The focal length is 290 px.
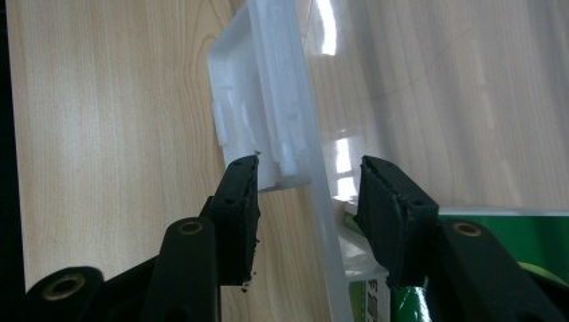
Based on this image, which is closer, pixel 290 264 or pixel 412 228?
pixel 412 228

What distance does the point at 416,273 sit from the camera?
0.07 meters

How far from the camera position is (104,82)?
18.2cm

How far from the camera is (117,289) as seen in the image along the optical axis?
2.44 inches

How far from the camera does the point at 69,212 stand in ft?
0.57

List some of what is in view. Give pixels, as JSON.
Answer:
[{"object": "green carton", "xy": [498, 228]}, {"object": "white moulded latch", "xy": [259, 113]}]

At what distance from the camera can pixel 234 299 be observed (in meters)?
0.17

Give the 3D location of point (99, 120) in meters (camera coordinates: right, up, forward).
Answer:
(-0.114, 0.025, 0.179)

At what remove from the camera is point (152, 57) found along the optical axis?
184mm

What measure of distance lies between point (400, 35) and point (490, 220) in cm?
14.5

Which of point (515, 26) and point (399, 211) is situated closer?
point (399, 211)

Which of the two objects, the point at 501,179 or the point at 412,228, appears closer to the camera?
the point at 412,228

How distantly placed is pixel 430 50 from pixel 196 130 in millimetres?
156

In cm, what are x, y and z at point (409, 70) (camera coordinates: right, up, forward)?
(8.0, 5.7, 18.4)

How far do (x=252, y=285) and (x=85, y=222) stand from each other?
0.11m

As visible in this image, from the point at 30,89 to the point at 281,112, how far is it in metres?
0.19

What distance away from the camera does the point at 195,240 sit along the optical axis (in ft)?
0.22

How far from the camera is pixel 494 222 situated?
0.08m
